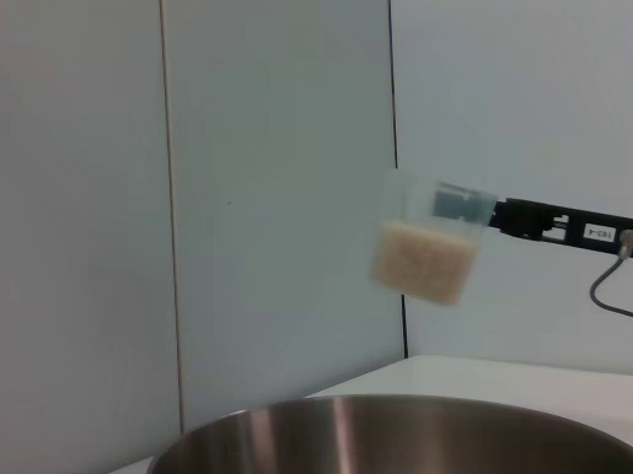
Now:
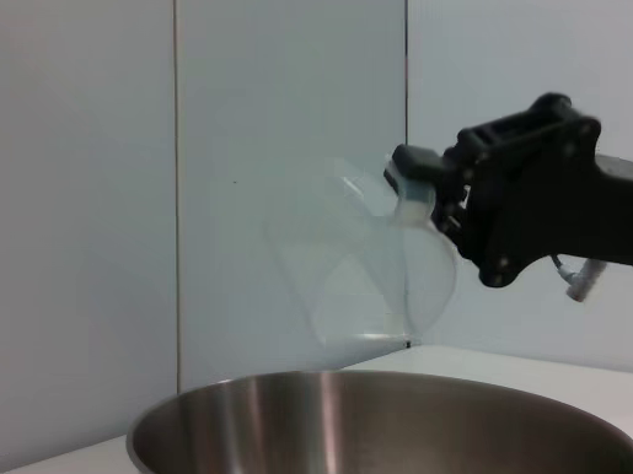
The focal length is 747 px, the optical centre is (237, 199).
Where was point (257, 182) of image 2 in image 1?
[252, 201]
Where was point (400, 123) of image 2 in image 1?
[388, 134]
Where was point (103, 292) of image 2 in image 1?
[105, 322]
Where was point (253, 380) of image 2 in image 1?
[266, 409]
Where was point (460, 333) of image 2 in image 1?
[458, 341]
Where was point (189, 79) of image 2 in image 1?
[180, 102]
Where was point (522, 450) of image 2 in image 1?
[539, 468]
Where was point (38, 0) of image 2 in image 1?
[28, 33]
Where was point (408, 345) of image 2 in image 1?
[408, 355]
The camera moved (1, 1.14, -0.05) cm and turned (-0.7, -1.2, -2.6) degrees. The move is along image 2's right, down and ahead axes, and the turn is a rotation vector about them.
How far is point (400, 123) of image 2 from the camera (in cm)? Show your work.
In image 1: (388, 134)
Lens distortion: small
Corrected for the turn = (388, 134) rotated by (0.7, 1.2, 2.6) degrees = (408, 132)
Shift in y = 132 − 123 = 9 px, too small to triangulate
Estimated depth ≈ 95.4 cm
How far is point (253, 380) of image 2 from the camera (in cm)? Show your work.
In image 1: (266, 409)
Lens distortion: small
Corrected for the turn = (266, 409) rotated by (0.7, 1.2, 2.6) degrees = (272, 401)
Shift in y = 401 − 380 = 21 px
Pixels from centre = 401 − 199 = 202 px
Depth = (focal length × move down − pixels from centre × move ahead) ÷ shift = (747 × 1.14 − 202 × (-0.05)) ÷ 21 = (851.58 − (-10.1)) ÷ 21 = 861.68 ÷ 21 = 41.0 cm
